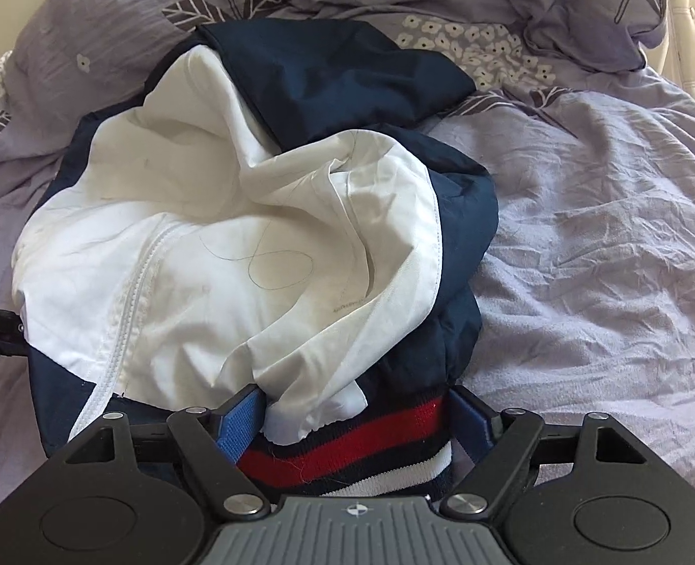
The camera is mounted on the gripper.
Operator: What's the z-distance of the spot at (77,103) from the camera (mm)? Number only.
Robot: 406
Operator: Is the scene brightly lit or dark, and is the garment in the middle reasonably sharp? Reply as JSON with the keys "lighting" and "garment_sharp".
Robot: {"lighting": "bright", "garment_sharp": true}
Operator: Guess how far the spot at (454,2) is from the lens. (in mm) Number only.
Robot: 353
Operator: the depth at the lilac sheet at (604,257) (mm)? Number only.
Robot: 170
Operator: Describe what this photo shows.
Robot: A crumpled navy and white garment lies on wrinkled greyish-lilac bedding with a floral and leaf pattern in places. A dark gripper reaches in from the bottom edge, with its two blue-padded fingers on either side of part of the garment.
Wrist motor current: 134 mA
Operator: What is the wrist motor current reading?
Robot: The wrist motor current is 134 mA.
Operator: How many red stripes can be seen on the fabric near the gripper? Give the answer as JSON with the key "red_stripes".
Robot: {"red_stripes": 1}
